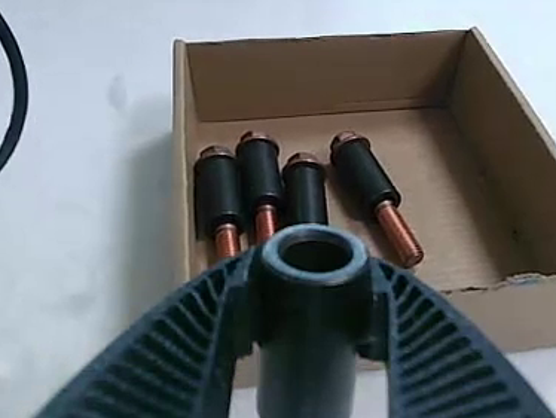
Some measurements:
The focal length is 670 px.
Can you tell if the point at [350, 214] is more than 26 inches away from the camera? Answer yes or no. no
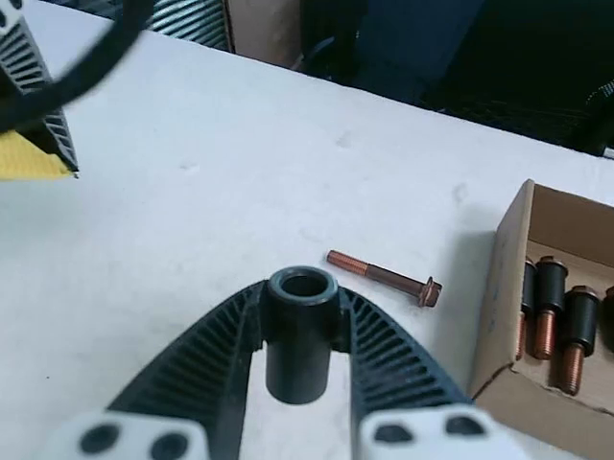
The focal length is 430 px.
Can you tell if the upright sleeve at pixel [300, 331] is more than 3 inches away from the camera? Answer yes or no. yes
